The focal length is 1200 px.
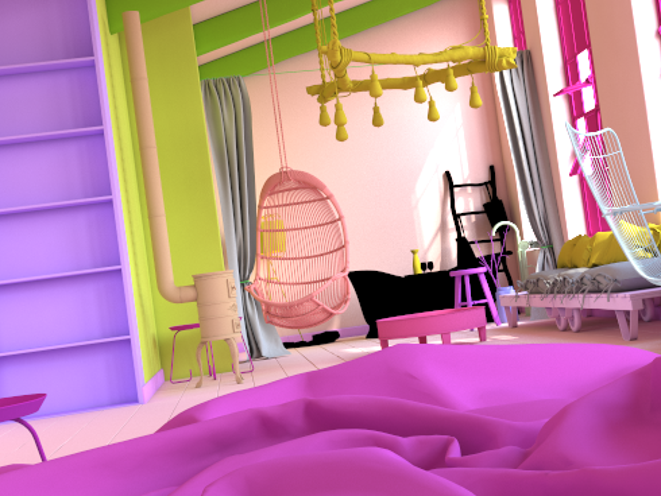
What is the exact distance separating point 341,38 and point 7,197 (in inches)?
246

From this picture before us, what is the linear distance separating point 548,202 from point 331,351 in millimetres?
2652

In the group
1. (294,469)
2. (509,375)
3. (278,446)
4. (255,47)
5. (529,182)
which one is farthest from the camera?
(255,47)

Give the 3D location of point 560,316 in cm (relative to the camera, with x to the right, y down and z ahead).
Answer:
(180, 53, 927)

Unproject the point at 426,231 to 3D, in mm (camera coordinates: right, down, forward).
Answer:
(1116, -194, 13758)

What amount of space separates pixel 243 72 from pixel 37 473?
1216cm

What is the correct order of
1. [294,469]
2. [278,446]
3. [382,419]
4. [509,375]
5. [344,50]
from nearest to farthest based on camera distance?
[294,469] < [278,446] < [382,419] < [509,375] < [344,50]

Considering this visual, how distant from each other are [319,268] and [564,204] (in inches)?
127

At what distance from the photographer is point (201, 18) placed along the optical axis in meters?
11.3

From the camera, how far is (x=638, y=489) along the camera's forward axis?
1.02 meters

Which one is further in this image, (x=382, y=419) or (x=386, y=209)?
(x=386, y=209)

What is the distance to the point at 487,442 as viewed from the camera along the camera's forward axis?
1.51 m

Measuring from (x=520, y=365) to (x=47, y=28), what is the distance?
6.87 metres

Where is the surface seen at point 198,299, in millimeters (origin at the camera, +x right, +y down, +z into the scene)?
(-956, 380, 8831)

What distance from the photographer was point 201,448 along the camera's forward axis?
165 cm

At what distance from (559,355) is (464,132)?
38.9 ft

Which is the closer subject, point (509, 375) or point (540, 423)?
point (540, 423)

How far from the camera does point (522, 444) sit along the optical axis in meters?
1.50

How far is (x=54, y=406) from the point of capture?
27.0 ft

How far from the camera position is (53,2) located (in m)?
8.34

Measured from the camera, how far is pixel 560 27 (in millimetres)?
11625

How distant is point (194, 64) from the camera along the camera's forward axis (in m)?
10.4

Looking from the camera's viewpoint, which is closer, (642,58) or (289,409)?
(289,409)
